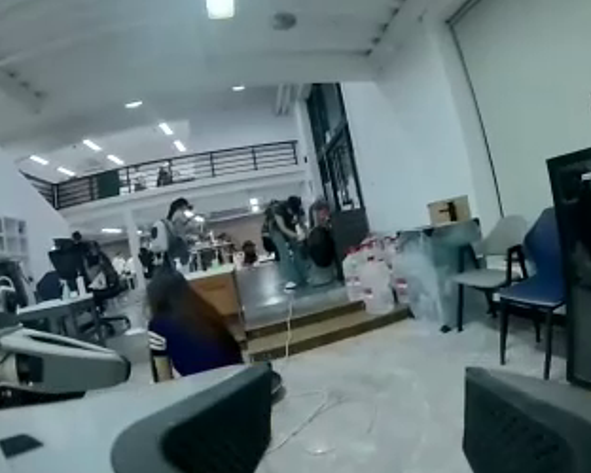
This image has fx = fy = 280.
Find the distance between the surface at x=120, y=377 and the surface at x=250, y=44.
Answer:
3.09 m
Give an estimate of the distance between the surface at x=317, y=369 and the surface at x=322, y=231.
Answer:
1.79 m
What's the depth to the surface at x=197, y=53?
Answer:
2.53 m
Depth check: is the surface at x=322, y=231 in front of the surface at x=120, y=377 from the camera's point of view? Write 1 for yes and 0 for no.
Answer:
0
